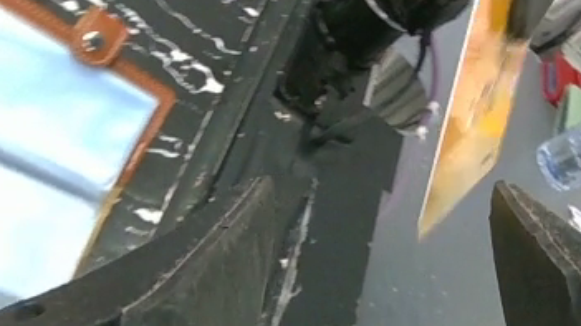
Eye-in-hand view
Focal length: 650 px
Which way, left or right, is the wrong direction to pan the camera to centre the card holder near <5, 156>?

Right.

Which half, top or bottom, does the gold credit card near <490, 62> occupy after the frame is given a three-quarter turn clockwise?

Top.

